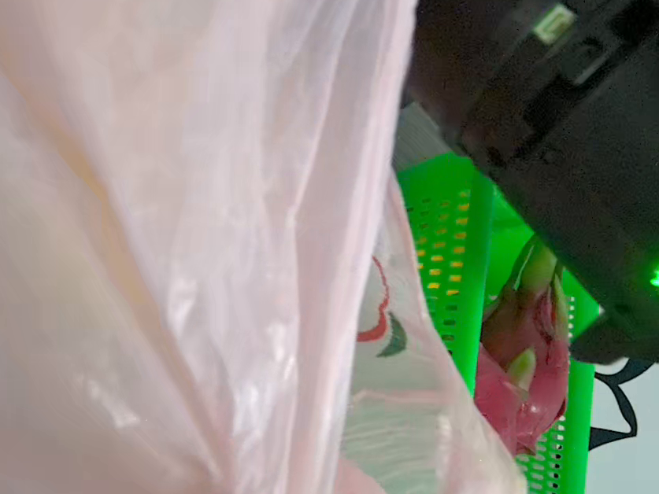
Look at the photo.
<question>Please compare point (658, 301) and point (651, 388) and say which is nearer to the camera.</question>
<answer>point (658, 301)</answer>
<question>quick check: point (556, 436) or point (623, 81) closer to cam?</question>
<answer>point (623, 81)</answer>
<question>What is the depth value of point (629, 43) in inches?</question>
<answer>4.5</answer>
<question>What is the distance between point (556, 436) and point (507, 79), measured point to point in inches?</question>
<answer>15.4</answer>
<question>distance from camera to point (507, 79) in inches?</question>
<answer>4.4</answer>
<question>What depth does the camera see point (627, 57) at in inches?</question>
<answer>4.4</answer>
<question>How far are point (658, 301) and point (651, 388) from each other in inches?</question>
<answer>30.3</answer>
